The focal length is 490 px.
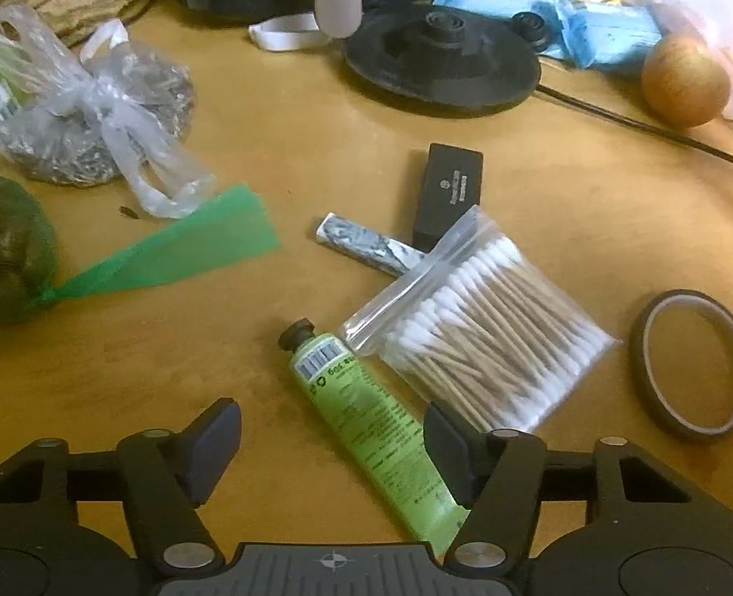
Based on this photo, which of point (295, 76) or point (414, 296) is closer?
point (414, 296)

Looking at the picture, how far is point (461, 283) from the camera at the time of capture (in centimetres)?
21.0

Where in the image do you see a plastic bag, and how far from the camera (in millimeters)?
(99, 120), 255 millimeters

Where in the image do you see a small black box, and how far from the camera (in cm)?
[448,193], 25.0 cm

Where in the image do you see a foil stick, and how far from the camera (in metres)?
(367, 251), 0.236 metres

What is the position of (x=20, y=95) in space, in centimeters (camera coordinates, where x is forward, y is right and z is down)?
(27.8, -25.6, -15.3)

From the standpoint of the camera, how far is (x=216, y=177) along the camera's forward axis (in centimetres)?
27.0

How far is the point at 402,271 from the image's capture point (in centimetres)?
23.2

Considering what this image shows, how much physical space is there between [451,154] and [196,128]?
164mm

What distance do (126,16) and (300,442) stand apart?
1.414 ft

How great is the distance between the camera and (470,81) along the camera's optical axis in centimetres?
30.3

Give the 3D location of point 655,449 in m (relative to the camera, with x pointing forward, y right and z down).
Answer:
(0.199, 0.140, 0.072)

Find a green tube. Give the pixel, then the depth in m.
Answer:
(374, 426), 0.185 m

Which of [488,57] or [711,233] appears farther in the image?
[488,57]

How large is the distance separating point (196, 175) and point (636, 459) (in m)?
0.25

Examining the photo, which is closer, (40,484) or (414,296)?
(40,484)

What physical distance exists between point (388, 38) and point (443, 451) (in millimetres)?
302

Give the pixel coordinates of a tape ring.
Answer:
[693, 363]

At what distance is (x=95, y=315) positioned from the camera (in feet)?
0.73

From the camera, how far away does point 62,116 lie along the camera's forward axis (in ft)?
0.84

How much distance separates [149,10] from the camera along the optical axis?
391mm

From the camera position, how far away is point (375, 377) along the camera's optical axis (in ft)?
0.69
